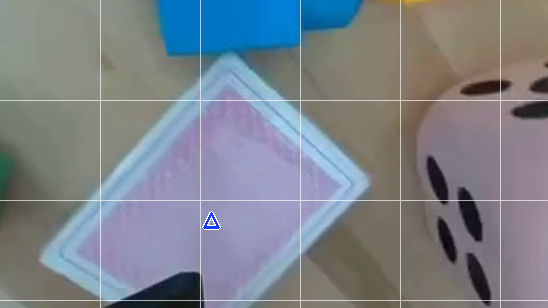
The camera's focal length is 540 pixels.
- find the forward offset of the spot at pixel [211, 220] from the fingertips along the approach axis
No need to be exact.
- approx. 7cm
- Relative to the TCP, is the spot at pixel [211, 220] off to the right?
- no
